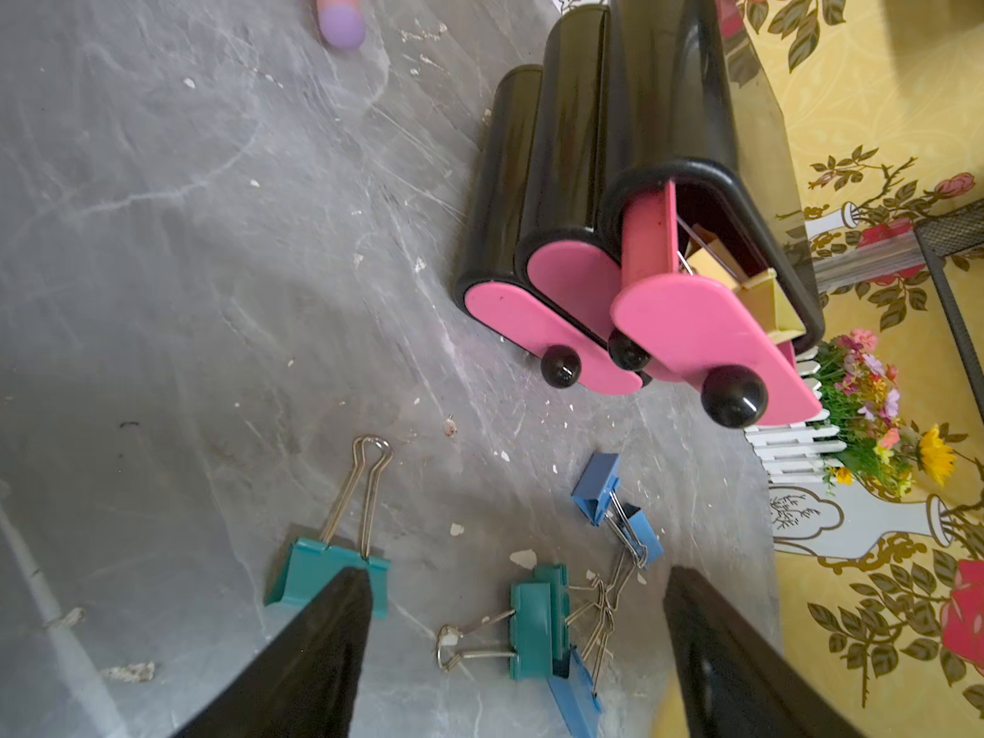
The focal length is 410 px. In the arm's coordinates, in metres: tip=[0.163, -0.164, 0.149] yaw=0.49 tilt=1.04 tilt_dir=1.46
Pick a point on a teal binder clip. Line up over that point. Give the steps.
Teal binder clip: at (318, 559)
Spot straight below the gripper: (303, 549)
Error right in the image ≈ 0.008 m
Error up in the image ≈ -0.004 m
Image right, in the arm's axes = (cos(yaw), sin(yaw)) = (cos(0.49), sin(0.49)) = (0.882, 0.471)
Image up, in the arm's axes = (-sin(yaw), cos(yaw)) = (-0.471, 0.882)
Move = error right × image right + error up × image up = 0.008 × (0.882, 0.471) + (-0.004) × (-0.471, 0.882) = (0.009, 0.000) m
Target = tip + move = (0.163, -0.164) + (0.009, 0.000) = (0.172, -0.164) m
Length of the move = √(0.009² + 0.000²) = 0.009 m
Lined up before moving (within 0.02 m)? 0.009 < 0.02, so yes
